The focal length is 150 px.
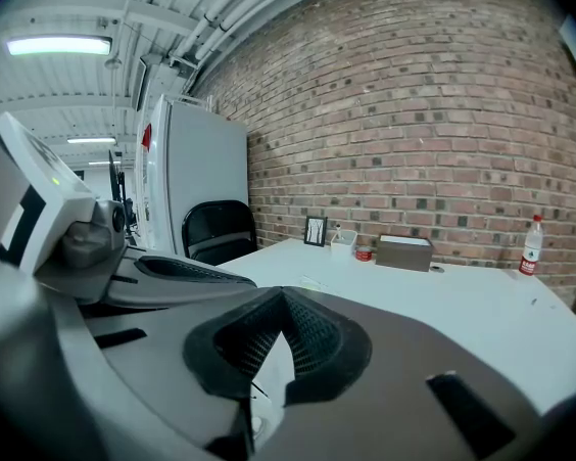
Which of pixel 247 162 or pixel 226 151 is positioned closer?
pixel 226 151

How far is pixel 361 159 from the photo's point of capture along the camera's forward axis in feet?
1.934

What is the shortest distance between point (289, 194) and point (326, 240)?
1.071 feet

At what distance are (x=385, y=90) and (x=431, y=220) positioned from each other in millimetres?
572

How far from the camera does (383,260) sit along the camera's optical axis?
51.1 cm

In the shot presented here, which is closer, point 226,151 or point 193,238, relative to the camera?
point 193,238

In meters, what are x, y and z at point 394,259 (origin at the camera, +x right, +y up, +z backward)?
(0.377, -0.108, -0.485)

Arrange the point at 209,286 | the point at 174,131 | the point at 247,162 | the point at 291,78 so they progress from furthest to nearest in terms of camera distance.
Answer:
the point at 247,162
the point at 291,78
the point at 174,131
the point at 209,286

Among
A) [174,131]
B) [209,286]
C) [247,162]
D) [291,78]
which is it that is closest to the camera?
[209,286]

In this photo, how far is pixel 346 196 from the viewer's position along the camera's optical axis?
0.667 m

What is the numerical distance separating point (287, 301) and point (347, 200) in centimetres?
65.6

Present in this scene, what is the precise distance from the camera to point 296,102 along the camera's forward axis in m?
0.688

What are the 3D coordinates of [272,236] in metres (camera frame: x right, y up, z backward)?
(-0.104, -0.041, -1.009)

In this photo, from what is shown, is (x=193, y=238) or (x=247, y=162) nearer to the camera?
(x=193, y=238)

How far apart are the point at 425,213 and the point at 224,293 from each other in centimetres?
70.2

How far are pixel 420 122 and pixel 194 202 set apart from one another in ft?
3.483

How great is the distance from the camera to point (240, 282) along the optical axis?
0.116 metres

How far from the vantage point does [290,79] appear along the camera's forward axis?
0.663 metres

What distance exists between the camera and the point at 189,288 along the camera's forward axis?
0.255 feet

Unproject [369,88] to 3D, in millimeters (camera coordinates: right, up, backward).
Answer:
(363, 615, -469)

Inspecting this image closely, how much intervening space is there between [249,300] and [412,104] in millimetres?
805

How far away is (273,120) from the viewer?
0.805 meters

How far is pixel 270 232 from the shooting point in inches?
39.82
